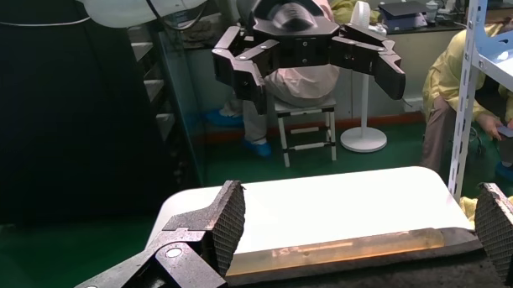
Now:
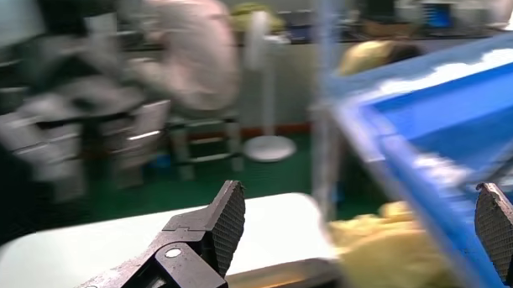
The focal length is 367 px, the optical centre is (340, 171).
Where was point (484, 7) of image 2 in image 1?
out of view
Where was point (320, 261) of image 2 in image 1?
[463, 230]
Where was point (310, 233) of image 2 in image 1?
[442, 204]
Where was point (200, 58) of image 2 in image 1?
hidden
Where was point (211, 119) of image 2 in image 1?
[311, 108]
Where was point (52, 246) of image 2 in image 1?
[202, 201]
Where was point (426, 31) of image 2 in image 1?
out of view
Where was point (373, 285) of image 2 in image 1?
out of view
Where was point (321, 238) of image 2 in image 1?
[454, 210]
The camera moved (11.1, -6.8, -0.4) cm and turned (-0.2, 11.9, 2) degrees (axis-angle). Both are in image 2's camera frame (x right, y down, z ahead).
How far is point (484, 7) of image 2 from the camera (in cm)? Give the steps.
Match in image 1: out of view, so can't triangulate
Depth by eye: about 290.4 cm
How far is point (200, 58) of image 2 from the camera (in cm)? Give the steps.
Match in image 1: hidden, so can't triangulate
Depth by eye: about 188.9 cm
